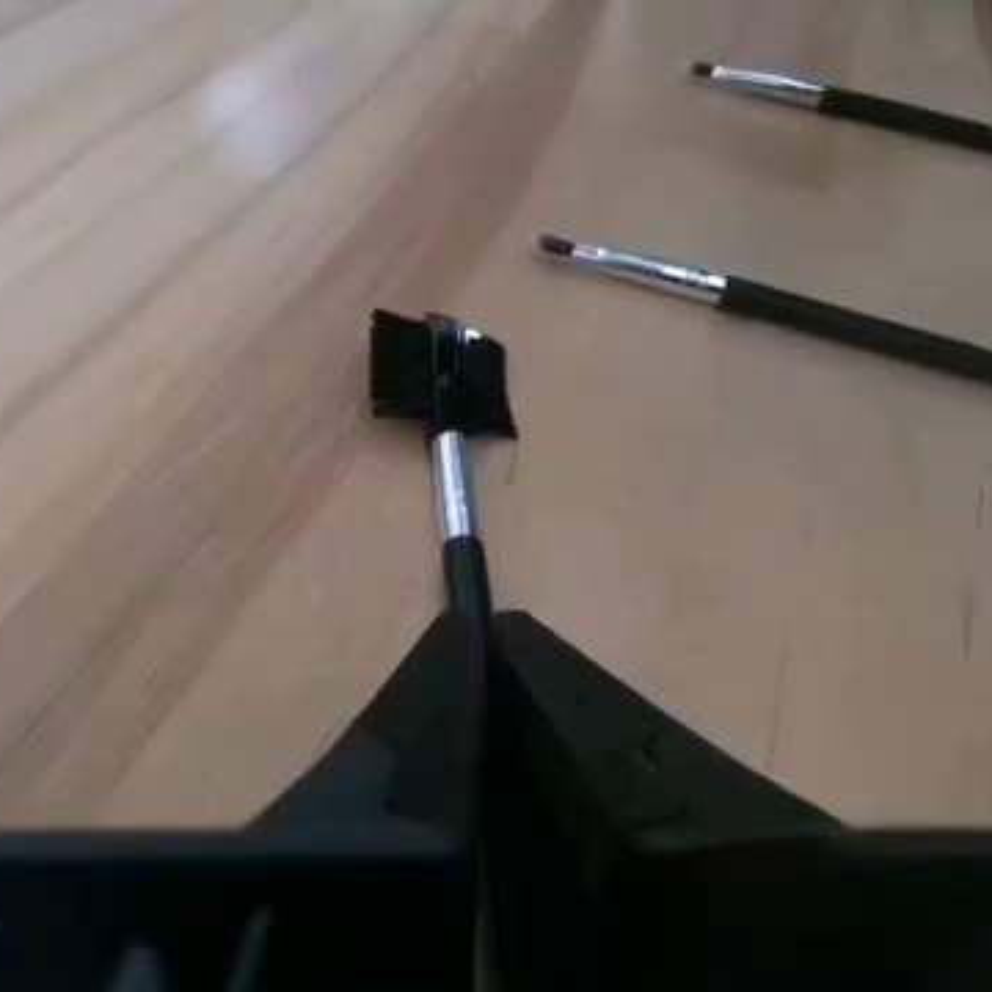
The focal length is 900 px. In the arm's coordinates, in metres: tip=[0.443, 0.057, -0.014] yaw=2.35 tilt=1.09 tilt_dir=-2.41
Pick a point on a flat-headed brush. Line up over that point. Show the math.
Flat-headed brush: pixel (445, 439)
Spot straight below the gripper: (489, 659)
Offset right in the picture: about -0.007 m
Offset up in the picture: about 0.021 m
Picture right, in the arm's axes = (cos(yaw), sin(yaw)) = (cos(2.35), sin(2.35)) = (-0.703, 0.711)
Picture up, in the arm's axes = (-sin(yaw), cos(yaw)) = (-0.711, -0.703)
Move = offset right * picture right + offset up * picture up = -0.007 * (-0.703, 0.711) + 0.021 * (-0.711, -0.703) = (-0.010, -0.020) m
New position = tip + move = (0.443, 0.057) + (-0.010, -0.020) = (0.433, 0.037) m
Length of the move = sqrt((-0.010)^2 + (-0.020)^2) = 0.022 m
Lined up already (within 0.02 m)? 0.022 >= 0.02, so no
